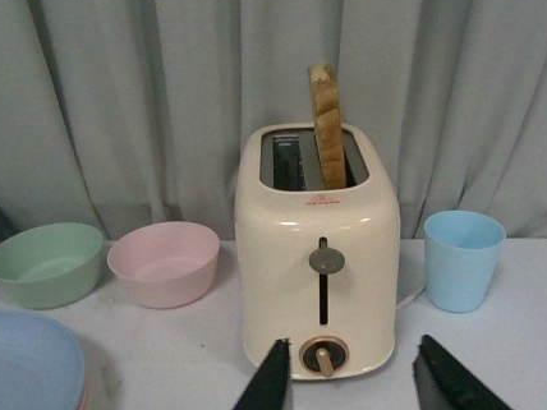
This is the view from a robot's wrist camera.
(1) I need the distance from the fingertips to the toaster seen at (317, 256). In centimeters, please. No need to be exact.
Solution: 24
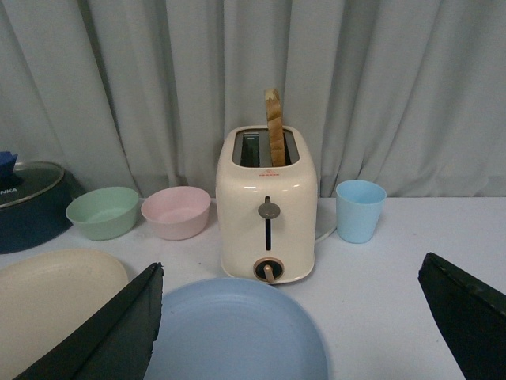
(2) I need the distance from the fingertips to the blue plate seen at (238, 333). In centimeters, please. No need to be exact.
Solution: 30
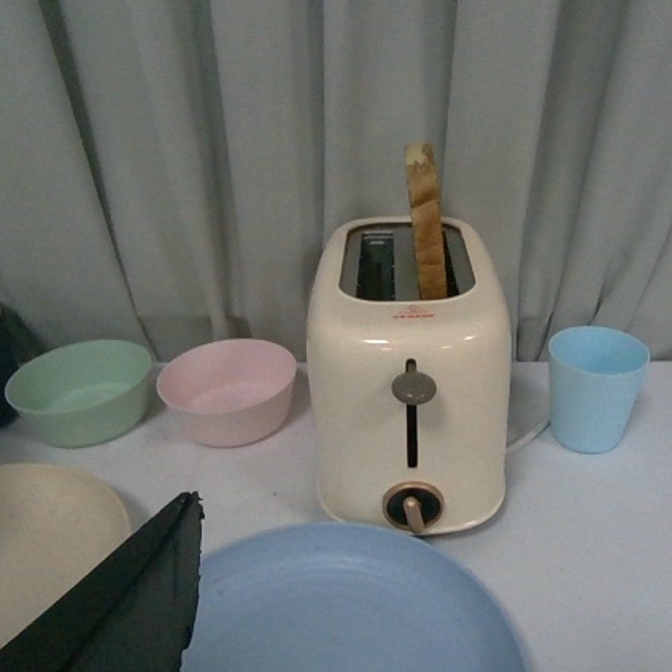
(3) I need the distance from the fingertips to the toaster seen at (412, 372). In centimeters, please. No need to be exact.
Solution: 25
